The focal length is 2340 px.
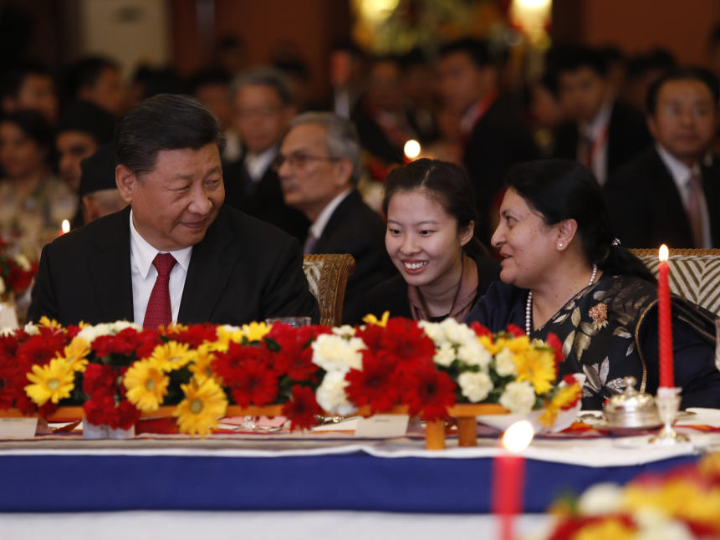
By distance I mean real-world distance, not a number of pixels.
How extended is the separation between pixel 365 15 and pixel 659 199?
16203 millimetres

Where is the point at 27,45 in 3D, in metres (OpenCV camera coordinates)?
(-2.86, -1.93, 20.10)

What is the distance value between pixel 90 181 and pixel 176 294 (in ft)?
6.29

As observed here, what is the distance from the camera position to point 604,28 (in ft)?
74.5

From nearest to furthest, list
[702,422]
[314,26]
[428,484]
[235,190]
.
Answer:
[428,484], [702,422], [235,190], [314,26]

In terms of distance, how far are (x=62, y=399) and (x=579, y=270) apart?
7.55 feet

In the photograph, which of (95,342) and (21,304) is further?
(21,304)

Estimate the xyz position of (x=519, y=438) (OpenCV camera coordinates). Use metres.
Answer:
(0.20, 0.22, 3.00)

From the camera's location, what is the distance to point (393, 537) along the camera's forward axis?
13.4 ft

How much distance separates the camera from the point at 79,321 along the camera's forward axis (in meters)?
6.62

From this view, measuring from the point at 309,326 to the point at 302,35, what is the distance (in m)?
20.5

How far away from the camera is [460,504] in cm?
418

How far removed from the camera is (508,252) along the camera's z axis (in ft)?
21.9

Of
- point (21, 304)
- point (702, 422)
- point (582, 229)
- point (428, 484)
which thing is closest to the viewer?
point (428, 484)

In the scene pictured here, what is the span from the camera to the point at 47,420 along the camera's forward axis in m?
5.13

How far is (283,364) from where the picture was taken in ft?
14.9

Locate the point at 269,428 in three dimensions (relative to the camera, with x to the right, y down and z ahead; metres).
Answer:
(-0.21, 0.36, 5.38)

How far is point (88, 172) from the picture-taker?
8.49 m

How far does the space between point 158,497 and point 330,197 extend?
6153 mm

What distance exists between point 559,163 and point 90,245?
1.37 metres

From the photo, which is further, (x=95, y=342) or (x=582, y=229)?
(x=582, y=229)

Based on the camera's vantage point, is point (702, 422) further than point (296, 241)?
No

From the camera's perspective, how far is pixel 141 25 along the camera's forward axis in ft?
78.4
